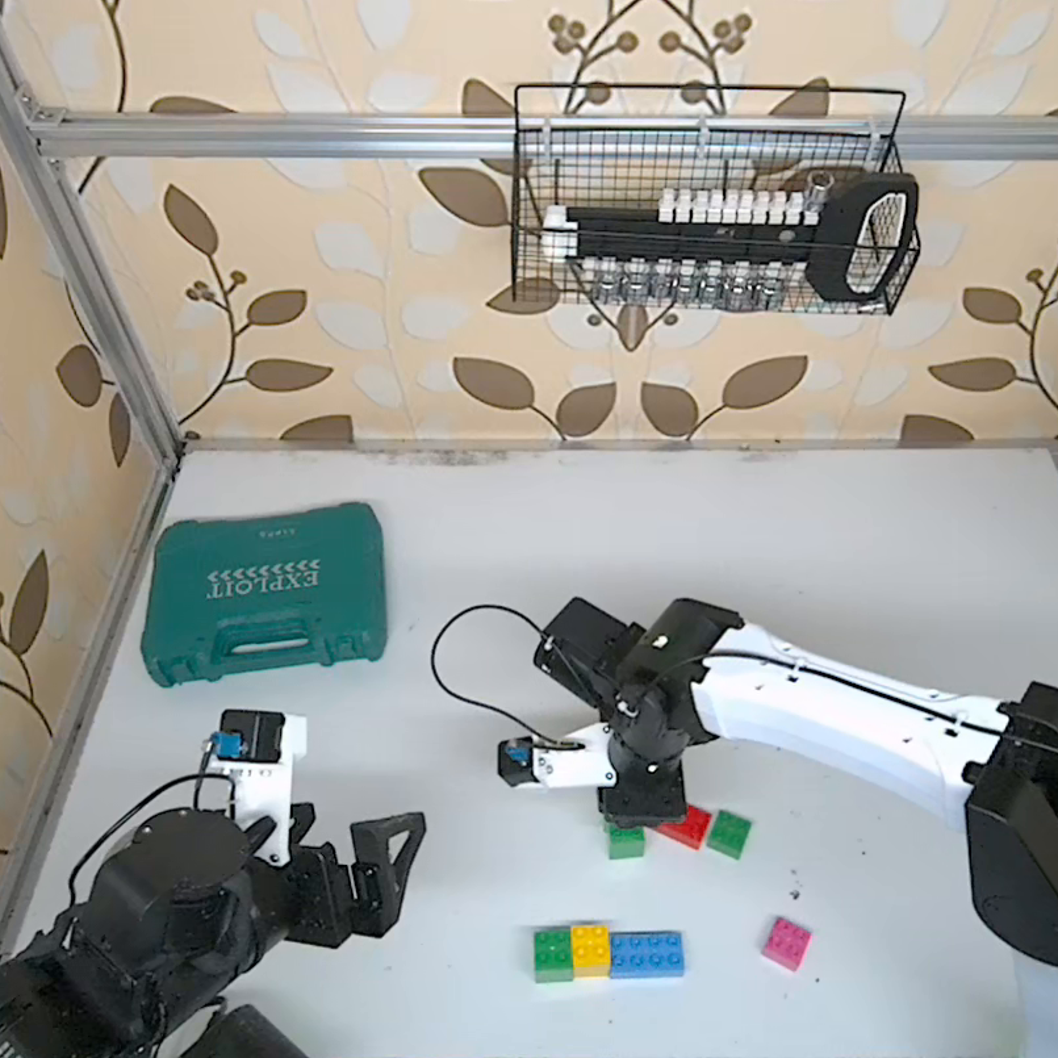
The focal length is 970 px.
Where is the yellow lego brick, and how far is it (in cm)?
(592, 943), 81.6 cm
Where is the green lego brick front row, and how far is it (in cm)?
(552, 949), 81.4 cm
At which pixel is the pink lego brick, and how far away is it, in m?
(786, 944), 0.830 m
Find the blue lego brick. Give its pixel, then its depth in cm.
(630, 953), 83.0 cm
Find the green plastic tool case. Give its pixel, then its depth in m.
(308, 588), 1.032 m
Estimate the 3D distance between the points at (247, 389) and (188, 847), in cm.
82.6
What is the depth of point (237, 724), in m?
0.582
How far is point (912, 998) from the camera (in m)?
0.828
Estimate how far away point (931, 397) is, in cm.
119.8
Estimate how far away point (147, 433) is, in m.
1.222
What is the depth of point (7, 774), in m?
0.951
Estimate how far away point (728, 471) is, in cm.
121.4
